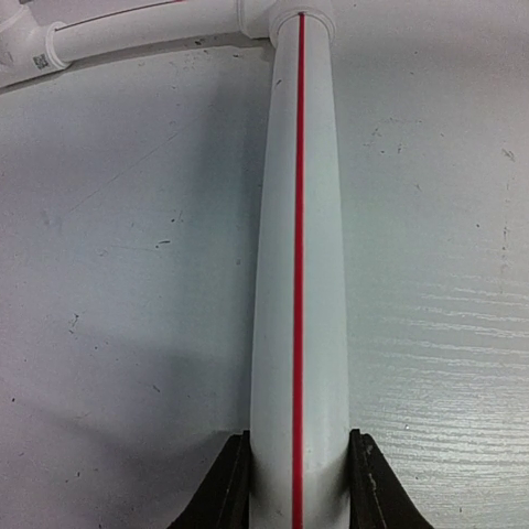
Up or down, and how much, to bring the fingers in line with the white pipe at pixel (171, 21) in the wrist camera picture?
It's 13.2cm up.
Estimate how far the white pipe at pixel (171, 21) sits to the left or right of the gripper tips.
Estimate: 7.5cm left.
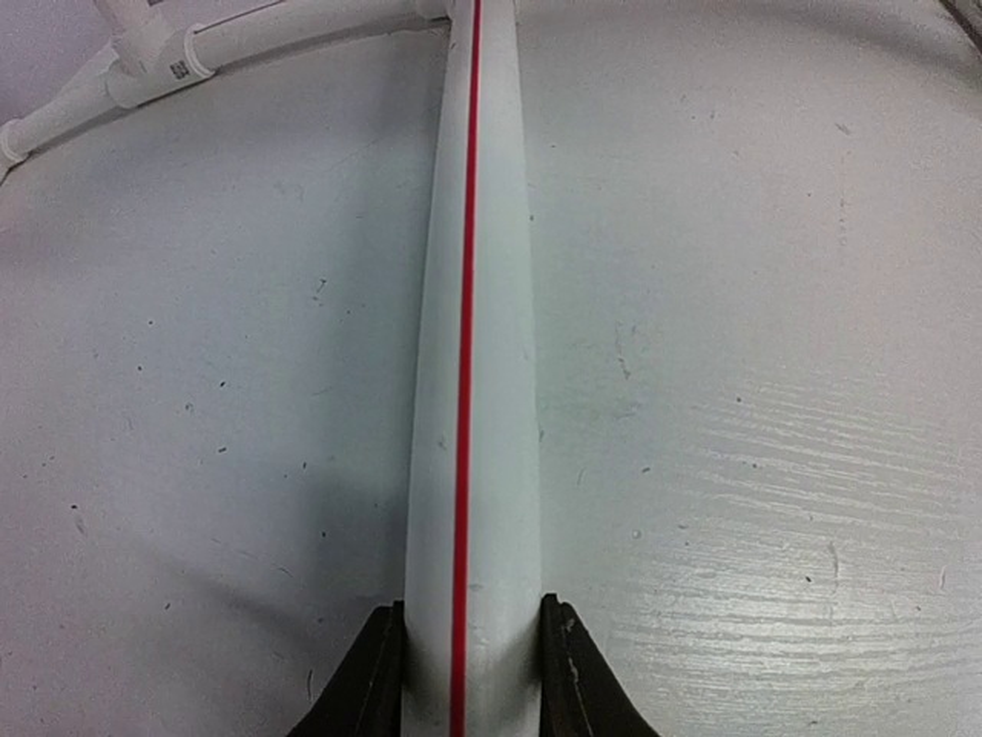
Up or down, and how much, to bring the fingers in line with the white pipe at pixel (502, 587) in the wrist camera picture?
It's 1.1cm up.
Estimate how far the white pipe at pixel (502, 587) sits to the left or right of the gripper tips.
Estimate: 0.4cm right.
